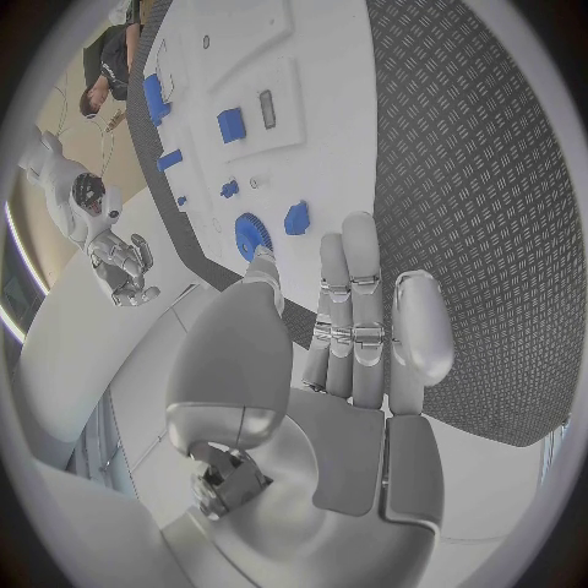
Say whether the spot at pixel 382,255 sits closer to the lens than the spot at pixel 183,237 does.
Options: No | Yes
Yes
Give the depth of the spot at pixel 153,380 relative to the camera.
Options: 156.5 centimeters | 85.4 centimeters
85.4 centimeters
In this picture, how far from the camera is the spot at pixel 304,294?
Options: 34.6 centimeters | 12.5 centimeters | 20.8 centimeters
20.8 centimeters
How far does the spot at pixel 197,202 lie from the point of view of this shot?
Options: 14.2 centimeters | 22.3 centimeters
22.3 centimeters
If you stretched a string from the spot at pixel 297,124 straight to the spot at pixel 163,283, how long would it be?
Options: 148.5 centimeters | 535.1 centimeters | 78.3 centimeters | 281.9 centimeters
148.5 centimeters
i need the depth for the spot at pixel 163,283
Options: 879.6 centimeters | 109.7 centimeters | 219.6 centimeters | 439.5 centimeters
109.7 centimeters
